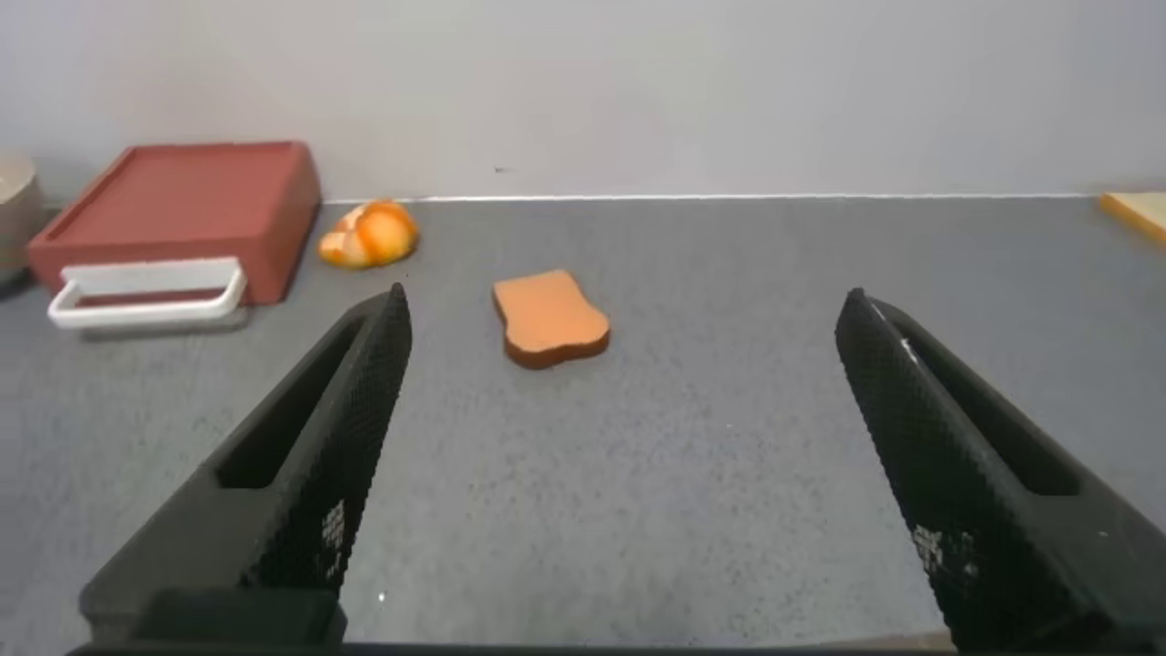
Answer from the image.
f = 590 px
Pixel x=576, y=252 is 0 centimeters above the work surface.
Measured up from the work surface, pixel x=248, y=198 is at 8 centimeters.
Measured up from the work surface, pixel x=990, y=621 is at 29 centimeters.
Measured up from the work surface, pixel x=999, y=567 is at 30 centimeters.
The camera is 37 centimeters above the work surface.
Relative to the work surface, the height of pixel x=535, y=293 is 2 centimeters.
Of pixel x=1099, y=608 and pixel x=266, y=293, pixel x=1099, y=608 is higher.
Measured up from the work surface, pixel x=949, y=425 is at 30 centimeters.
